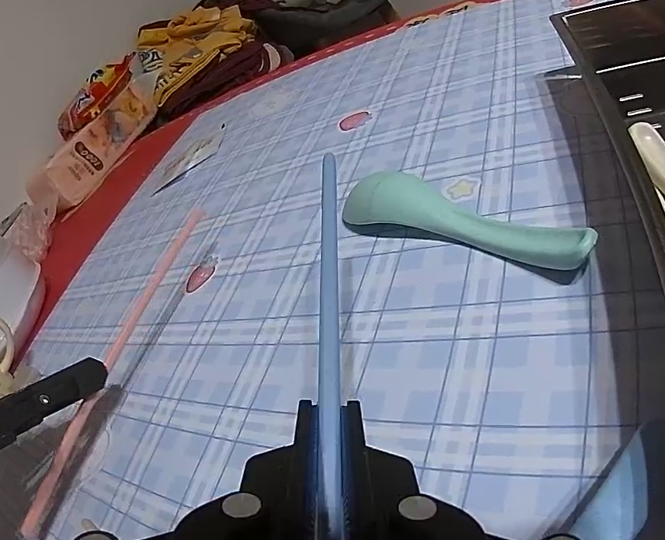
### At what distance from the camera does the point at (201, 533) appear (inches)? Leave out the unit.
2.7

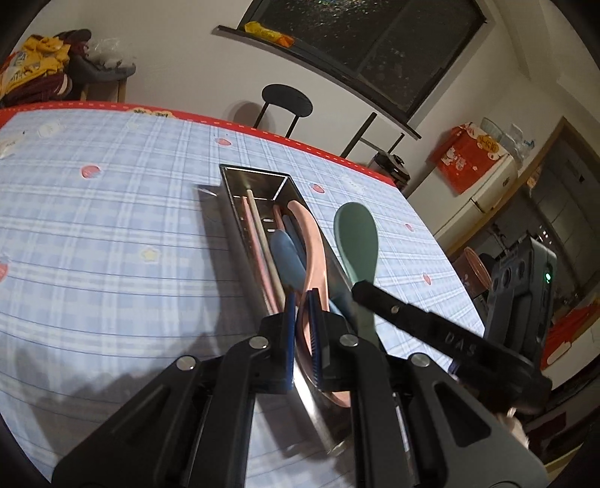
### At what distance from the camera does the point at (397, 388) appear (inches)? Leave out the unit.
2.5

